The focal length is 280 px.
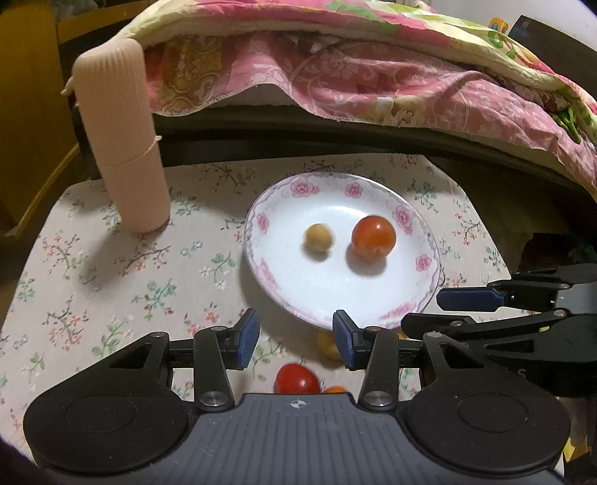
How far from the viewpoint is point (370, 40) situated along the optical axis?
24.7 cm

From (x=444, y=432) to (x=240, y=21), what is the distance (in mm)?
314

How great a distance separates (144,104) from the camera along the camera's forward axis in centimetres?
16.9

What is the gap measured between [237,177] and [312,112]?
118 mm

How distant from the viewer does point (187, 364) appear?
0.286ft

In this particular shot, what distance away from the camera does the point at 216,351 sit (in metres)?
0.085

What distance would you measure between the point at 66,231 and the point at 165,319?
18.0 cm

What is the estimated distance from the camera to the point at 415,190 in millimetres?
344

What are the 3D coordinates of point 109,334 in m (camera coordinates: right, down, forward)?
(-0.162, 0.072, 0.192)

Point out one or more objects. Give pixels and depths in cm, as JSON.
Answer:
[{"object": "small dull yellow fruit", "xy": [318, 237], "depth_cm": 25.8}, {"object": "ribbed beige cylinder", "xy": [123, 138], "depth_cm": 17.2}, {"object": "smooth red tomato", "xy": [373, 237], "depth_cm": 24.2}, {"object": "round glossy white plate", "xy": [373, 306], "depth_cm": 23.3}]

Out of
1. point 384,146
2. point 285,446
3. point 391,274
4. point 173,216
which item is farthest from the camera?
point 384,146

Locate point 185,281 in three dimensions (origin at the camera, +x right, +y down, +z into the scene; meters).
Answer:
(-0.102, 0.027, 0.237)

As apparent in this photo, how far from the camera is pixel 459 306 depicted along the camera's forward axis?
18.9cm

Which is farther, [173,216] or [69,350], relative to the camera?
[173,216]

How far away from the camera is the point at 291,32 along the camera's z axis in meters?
0.222

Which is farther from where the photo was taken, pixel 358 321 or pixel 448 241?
pixel 448 241

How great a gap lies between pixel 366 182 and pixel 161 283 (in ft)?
0.775

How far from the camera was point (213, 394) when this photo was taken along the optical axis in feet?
0.204
